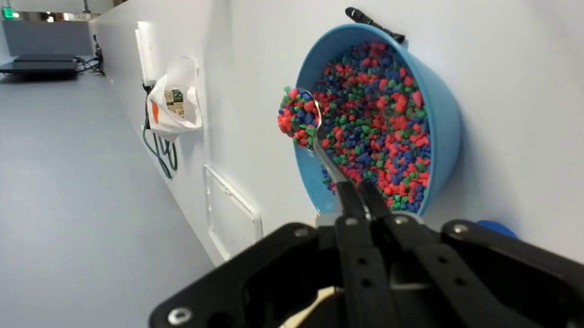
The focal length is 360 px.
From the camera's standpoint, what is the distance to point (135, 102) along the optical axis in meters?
2.216

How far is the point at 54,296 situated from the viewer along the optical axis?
937 millimetres

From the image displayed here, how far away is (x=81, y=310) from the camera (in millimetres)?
893

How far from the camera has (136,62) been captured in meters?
1.847

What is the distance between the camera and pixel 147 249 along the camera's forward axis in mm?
1141

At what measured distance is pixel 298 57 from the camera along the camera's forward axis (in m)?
0.460

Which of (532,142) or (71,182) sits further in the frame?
(71,182)

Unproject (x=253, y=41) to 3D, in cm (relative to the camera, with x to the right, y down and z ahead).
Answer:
(-6.1, -19.3, 56.8)

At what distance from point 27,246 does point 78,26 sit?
496.9 cm

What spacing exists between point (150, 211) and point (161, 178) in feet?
1.081

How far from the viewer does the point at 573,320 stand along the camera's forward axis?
92 millimetres

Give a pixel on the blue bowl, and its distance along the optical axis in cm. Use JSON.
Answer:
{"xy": [443, 125], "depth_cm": 23.7}

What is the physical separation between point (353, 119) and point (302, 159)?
6.9 cm

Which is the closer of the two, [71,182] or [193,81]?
[193,81]

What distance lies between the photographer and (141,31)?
1.423 metres

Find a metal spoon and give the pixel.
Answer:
[327,161]

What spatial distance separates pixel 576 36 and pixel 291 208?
1.361 ft

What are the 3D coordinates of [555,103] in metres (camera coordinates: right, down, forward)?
(0.156, -0.036, 0.213)

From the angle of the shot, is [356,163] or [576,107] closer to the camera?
[576,107]
